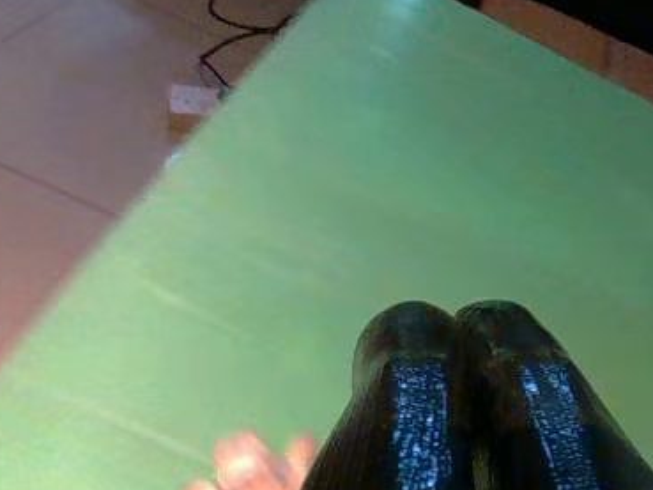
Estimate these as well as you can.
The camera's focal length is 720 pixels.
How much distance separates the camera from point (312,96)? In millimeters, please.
approximately 434 millimeters
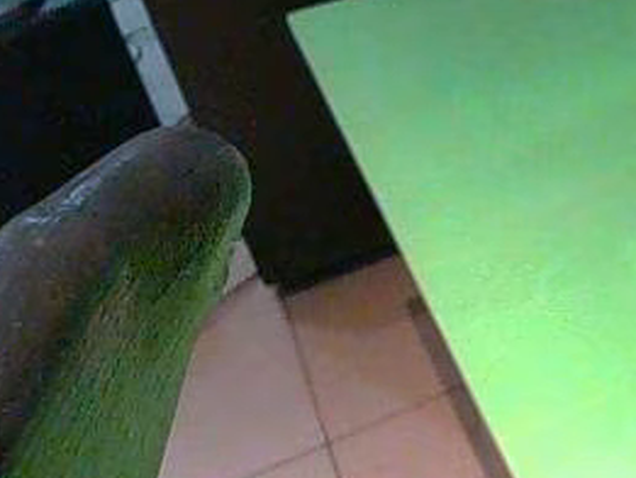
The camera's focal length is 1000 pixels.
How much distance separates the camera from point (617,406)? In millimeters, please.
approximately 404 millimeters
